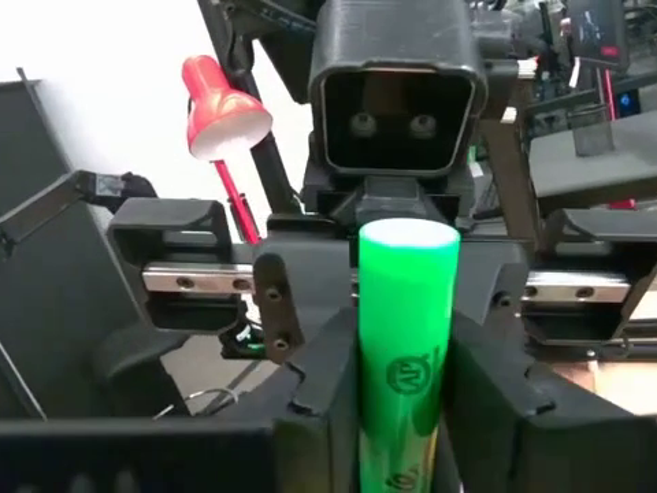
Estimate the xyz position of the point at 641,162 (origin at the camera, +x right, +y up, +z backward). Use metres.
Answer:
(0.638, 0.172, -0.856)

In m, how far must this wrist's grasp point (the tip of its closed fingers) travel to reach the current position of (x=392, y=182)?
0.062

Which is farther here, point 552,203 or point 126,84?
point 126,84

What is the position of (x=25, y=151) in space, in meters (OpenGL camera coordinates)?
(-1.370, 0.431, -2.078)

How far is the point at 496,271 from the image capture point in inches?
5.10

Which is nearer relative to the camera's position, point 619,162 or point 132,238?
point 132,238

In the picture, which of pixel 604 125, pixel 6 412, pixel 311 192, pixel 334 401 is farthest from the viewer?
pixel 6 412

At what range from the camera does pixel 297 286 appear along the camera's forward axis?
0.431 feet

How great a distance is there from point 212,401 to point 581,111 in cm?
199.8

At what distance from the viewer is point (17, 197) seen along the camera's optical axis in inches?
77.61

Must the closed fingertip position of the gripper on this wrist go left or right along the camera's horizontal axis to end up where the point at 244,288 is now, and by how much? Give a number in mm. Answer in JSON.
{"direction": "left", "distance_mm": 48}

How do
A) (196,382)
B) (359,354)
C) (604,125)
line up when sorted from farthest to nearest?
(196,382) → (604,125) → (359,354)

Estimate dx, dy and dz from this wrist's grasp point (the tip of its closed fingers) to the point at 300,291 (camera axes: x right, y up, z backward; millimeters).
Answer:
(-26, 5, -23)

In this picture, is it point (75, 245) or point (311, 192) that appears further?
point (75, 245)

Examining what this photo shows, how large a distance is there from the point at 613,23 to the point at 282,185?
2.302ft

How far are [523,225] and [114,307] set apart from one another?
220.7cm

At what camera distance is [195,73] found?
63.3 centimetres

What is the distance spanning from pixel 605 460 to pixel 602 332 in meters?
0.145

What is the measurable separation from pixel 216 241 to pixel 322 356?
0.300ft

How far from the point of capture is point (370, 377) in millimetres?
86

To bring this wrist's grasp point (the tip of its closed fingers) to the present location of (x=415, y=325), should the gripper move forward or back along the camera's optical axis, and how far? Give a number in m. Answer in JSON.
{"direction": "back", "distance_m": 0.029}

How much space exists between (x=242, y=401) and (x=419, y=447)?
45 millimetres

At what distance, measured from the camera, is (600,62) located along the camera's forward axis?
910 mm

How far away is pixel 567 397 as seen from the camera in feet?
0.197

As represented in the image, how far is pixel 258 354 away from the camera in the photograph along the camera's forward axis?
0.909 metres

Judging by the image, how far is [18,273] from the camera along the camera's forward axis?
1853 mm

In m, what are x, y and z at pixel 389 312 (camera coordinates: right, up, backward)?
(0.011, -0.012, -0.079)
